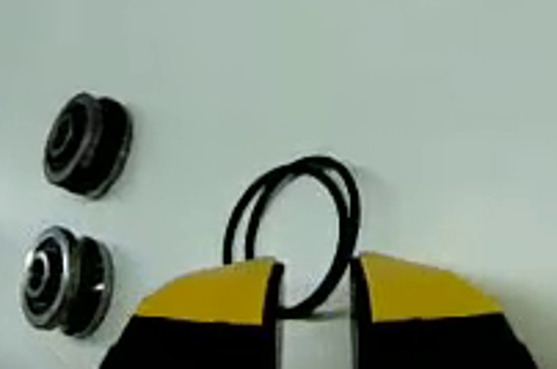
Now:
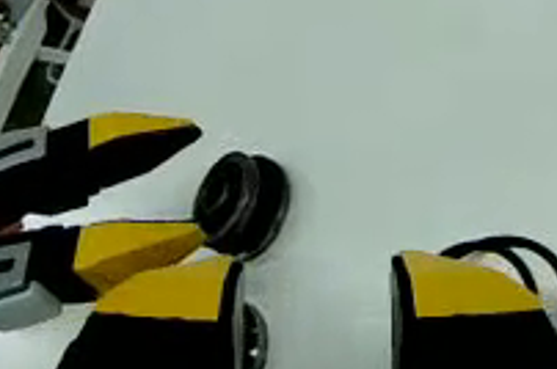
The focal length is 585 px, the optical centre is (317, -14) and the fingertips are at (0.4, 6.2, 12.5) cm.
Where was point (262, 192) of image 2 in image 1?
[105, 131]
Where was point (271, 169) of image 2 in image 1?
[115, 110]
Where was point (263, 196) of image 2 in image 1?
[106, 135]
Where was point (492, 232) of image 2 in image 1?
[305, 155]
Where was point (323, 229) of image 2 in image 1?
[168, 168]
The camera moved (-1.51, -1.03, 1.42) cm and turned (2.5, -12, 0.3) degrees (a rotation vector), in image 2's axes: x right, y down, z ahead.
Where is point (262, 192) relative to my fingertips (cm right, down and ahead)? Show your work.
Match in image 1: (105, 131)
Lens distortion: large, but it has little effect on this depth
With the camera's turn undone = (105, 131) rotated by (-2.5, 12, -0.3) degrees = (235, 151)
Shift in y = 151 − 192 = -41 px
Pixels from centre = 151 − (-14) = 165 px
Depth = (focal length × move down − pixels from centre × move ahead) / shift = (585 × (-1.03) − 165 × 1.42) / (-41) = (-602.55 − 234.3) / (-41) = -836.85 / (-41) = 20.4 cm
Right of the camera ≈ -2.0 cm
Down from the camera ≈ 7.6 cm
Offset = (right, down, depth) − fingertips = (-2.0, 7.6, 20.4) − (0.4, 6.2, 12.5) = (-2.4, 1.4, 7.9) cm
Would the fingertips close on that exact spot? no
